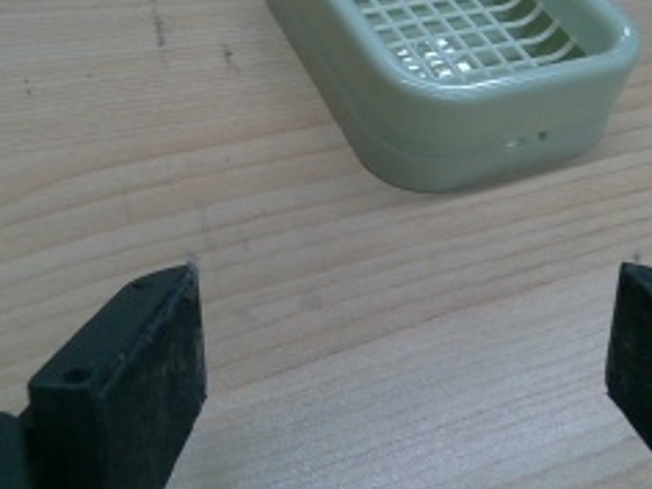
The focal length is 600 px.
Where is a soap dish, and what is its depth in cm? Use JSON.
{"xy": [465, 48], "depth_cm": 18.9}
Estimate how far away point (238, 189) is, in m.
0.170
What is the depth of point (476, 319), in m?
0.152
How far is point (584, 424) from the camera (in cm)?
13.8
